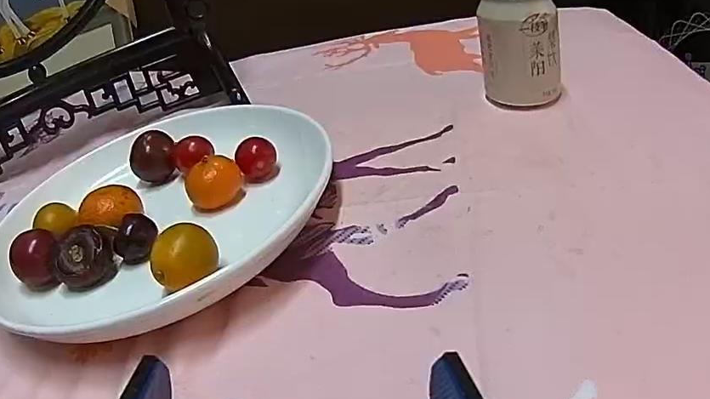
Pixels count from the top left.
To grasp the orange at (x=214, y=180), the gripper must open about 4 centimeters.
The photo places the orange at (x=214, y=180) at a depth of 33 centimeters.
